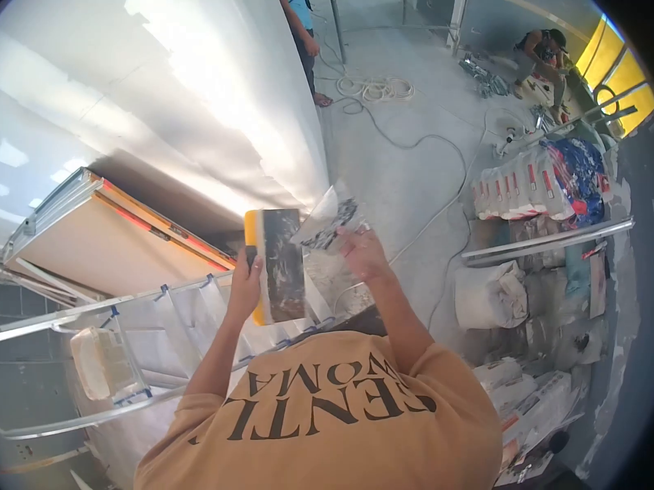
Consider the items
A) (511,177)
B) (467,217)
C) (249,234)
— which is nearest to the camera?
(249,234)

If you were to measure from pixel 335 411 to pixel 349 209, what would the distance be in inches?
14.21

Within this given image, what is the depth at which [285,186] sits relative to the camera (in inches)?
44.18

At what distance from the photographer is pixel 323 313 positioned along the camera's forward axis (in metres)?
1.334

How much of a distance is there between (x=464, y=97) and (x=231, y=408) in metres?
2.324

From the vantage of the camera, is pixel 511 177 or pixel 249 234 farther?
pixel 511 177

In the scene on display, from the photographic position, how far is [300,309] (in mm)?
558

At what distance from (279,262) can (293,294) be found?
7.7cm

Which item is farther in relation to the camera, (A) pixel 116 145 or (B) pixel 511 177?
(B) pixel 511 177

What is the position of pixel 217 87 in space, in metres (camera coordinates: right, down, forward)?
(-0.269, -0.409, 0.507)

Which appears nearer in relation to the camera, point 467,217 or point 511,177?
point 511,177

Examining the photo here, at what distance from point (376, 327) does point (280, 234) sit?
0.393 meters

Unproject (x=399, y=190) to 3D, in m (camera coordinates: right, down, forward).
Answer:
(0.487, -0.362, 1.614)

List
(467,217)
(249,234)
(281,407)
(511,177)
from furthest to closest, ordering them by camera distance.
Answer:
(467,217) → (511,177) → (249,234) → (281,407)

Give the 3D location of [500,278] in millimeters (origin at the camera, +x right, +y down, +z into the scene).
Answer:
(909, 161, 1075)

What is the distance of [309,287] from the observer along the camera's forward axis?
1.300 metres

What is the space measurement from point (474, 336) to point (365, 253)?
4.238 ft

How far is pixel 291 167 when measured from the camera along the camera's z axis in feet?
3.212

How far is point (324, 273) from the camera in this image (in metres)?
1.600

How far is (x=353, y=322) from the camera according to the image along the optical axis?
2.367 feet

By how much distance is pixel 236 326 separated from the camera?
0.440 meters

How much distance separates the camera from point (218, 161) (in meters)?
0.780

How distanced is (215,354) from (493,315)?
1341 millimetres
